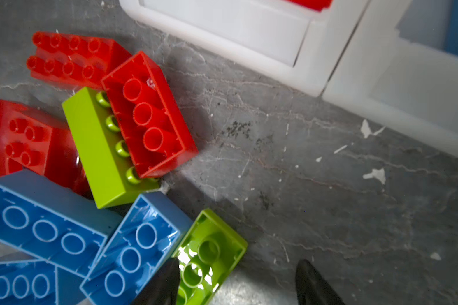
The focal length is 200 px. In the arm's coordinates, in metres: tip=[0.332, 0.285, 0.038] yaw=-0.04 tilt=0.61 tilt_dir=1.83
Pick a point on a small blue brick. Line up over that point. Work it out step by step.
Small blue brick: at (148, 236)
Going straight down, the gripper lands at: (240, 258)
Error right in the image ≈ -0.052 m
Error up in the image ≈ 0.010 m
Image right, in the arm's axes = (cos(yaw), sin(yaw)) = (cos(-0.04), sin(-0.04)) = (0.999, -0.040)
Image up, in the arm's axes = (-sin(yaw), cos(yaw)) = (0.040, 0.999)
Move = error right × image right + error up × image up = -0.052 × (0.999, -0.040) + 0.010 × (0.040, 0.999) = (-0.052, 0.012) m
New position = tip + move = (0.332, 0.285) + (-0.052, 0.012) = (0.280, 0.297) m
Length of the move = √((-0.052)² + 0.012²) = 0.053 m
Lined up to begin with (within 0.02 m)? 0.053 ≥ 0.02, so no
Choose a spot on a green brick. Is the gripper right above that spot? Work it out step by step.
Green brick: at (117, 186)
Going straight down, the gripper lands at: (240, 258)
Error right in the image ≈ -0.063 m
Error up in the image ≈ 0.037 m
Image right, in the arm's axes = (cos(yaw), sin(yaw)) = (cos(-0.04), sin(-0.04)) = (0.999, -0.040)
Image up, in the arm's axes = (-sin(yaw), cos(yaw)) = (0.040, 0.999)
Move = error right × image right + error up × image up = -0.063 × (0.999, -0.040) + 0.037 × (0.040, 0.999) = (-0.061, 0.039) m
New position = tip + move = (0.332, 0.285) + (-0.061, 0.039) = (0.271, 0.324) m
Length of the move = √((-0.061)² + 0.039²) = 0.072 m
Lined up (within 0.02 m)? 0.072 ≥ 0.02, so no
